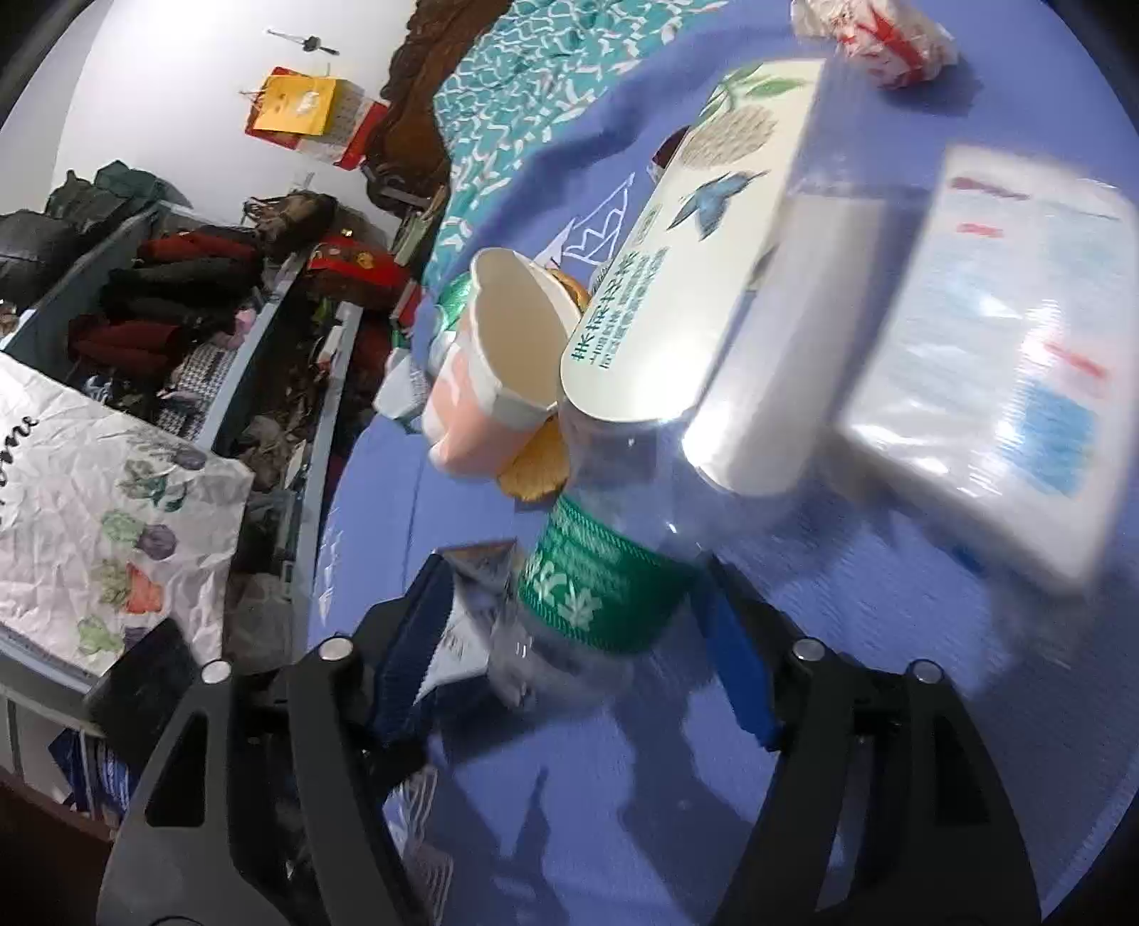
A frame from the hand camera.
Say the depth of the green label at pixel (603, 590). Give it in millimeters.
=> 96
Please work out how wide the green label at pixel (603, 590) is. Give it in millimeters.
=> 38
